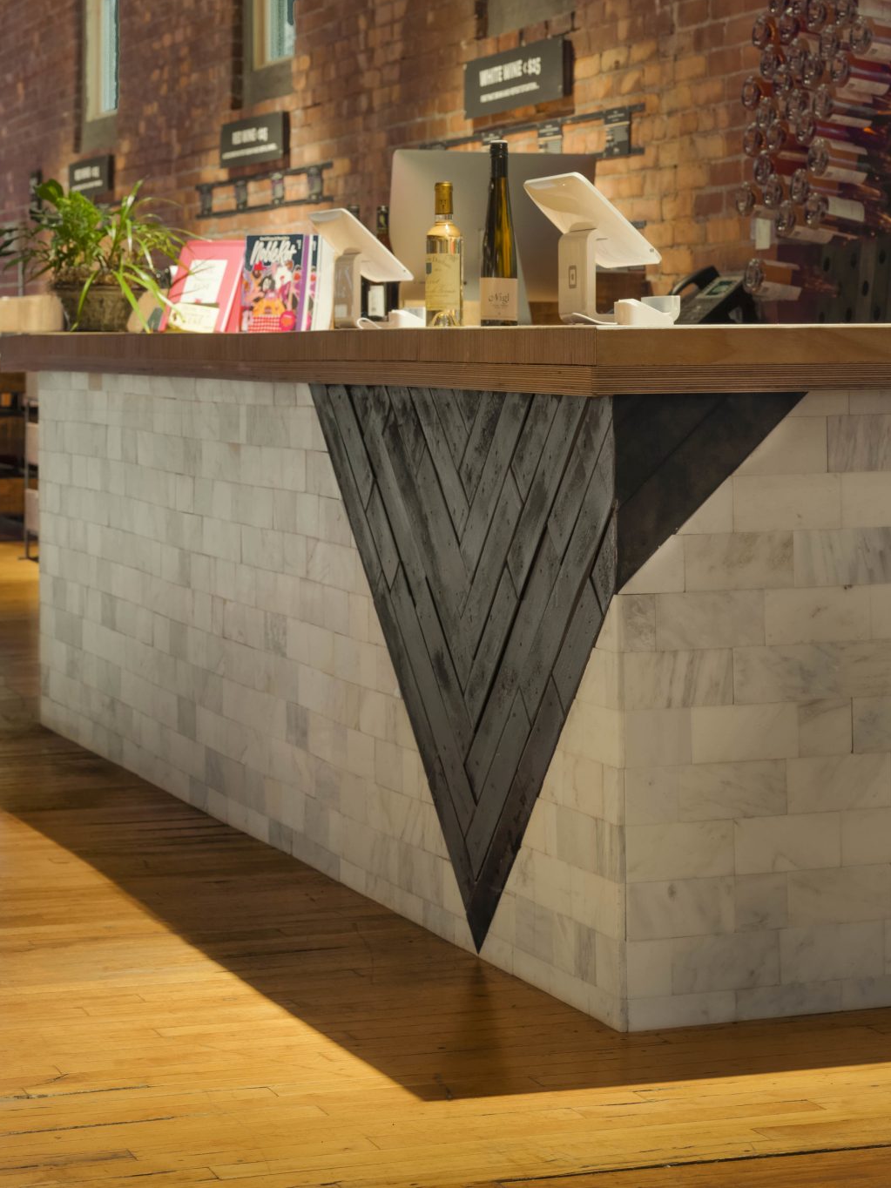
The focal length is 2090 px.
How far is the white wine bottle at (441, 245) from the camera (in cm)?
381.8
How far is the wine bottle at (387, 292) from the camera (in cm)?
463.5
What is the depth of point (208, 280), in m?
4.82
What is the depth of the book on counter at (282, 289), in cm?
459.8
